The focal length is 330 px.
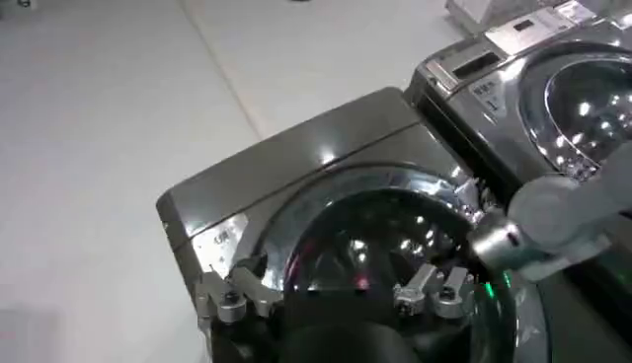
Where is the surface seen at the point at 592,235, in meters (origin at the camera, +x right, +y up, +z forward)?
(0.325, -0.059, 0.382)

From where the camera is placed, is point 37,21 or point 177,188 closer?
point 177,188

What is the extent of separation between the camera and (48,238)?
4.913ft

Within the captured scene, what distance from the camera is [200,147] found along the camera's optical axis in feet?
5.61

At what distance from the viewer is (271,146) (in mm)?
784

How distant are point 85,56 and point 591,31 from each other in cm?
249.3

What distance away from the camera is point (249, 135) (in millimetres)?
1742

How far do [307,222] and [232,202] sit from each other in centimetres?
17.8

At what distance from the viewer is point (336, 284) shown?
67.7 cm

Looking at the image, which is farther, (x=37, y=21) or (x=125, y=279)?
(x=37, y=21)

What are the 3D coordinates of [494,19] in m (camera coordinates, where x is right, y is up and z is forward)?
(1.034, 0.972, 1.886)

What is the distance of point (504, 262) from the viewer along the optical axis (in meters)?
0.42

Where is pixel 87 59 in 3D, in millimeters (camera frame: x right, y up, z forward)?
(-1420, 781, 1999)

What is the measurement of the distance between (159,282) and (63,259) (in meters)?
0.47

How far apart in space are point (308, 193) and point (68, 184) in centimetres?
152.9

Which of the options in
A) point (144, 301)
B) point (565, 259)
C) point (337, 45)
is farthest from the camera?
point (337, 45)

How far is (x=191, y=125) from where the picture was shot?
1770mm

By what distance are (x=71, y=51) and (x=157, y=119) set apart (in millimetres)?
849

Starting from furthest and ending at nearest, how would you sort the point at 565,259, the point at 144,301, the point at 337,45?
the point at 337,45, the point at 144,301, the point at 565,259

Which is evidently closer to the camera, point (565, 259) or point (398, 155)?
point (565, 259)

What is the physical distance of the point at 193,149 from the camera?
1707 millimetres

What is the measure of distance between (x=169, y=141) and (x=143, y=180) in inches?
9.63

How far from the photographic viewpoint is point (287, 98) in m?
1.85
